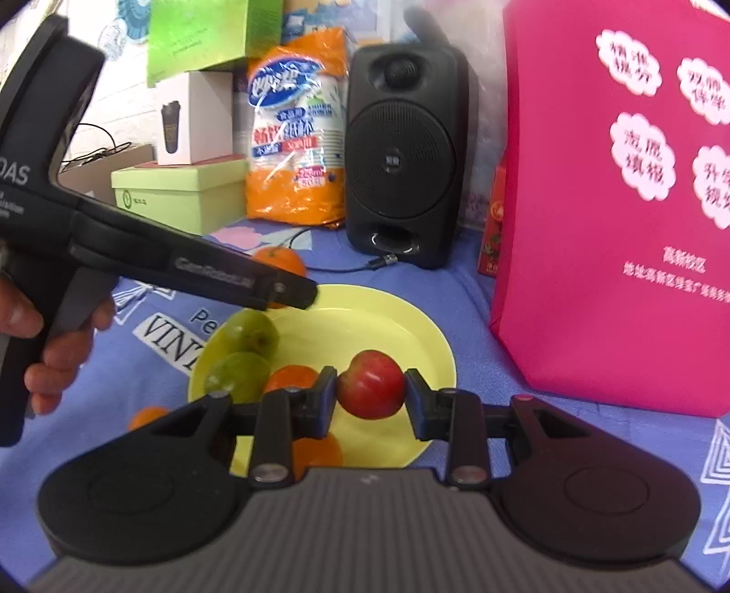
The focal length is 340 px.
Along the viewing direction, how far away is pixel 495,430?
Answer:
3.4 in from the camera.
Estimate the distance from the camera to pixel 249,181.
Answer:
The camera is 16.7 in from pixel 249,181.
I want to know how far pixel 434,444 is from the camera.
Answer:
7.4 in or so.
What's the depth to pixel 576,318?
Answer:
Pixel 576,318 sits about 7.7 in away.
Is pixel 497,158 more than 20 in from where the picture was taken? Yes or no?
Answer:
no
Report the depth value at pixel 428,190.
Answer:
12.1 in, roughly.
How far does pixel 179,68 lie from the point of view of this shot?
Answer:
That's 15.2 in.
